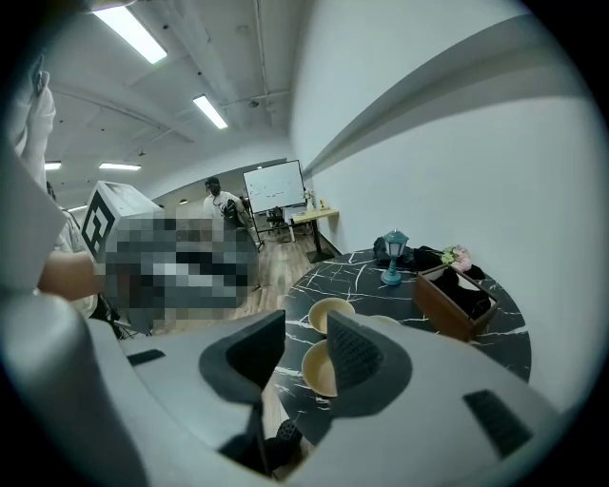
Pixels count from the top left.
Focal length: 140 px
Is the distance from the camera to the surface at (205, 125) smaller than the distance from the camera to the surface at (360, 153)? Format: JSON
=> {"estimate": false}
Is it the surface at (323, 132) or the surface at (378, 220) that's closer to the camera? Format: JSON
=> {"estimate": "surface at (378, 220)"}
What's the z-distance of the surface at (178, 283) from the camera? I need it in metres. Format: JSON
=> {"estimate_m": 0.093}
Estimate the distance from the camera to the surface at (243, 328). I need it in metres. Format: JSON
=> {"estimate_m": 0.067}
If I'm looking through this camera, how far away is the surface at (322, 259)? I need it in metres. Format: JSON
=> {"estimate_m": 2.104}
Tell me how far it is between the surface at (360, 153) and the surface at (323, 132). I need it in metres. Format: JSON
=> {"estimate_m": 0.511}
